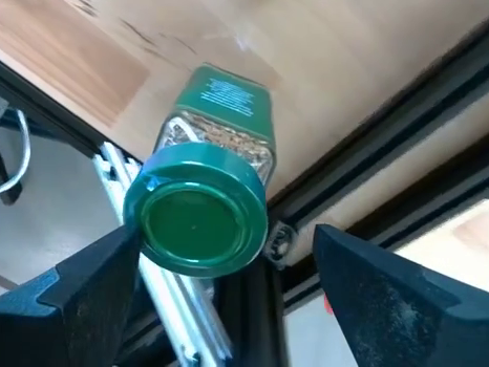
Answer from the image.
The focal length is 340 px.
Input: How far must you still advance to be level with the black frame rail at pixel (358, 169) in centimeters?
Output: 8.4
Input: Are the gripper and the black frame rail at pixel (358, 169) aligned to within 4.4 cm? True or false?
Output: false
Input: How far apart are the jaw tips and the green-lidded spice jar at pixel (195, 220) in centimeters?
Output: 1.4
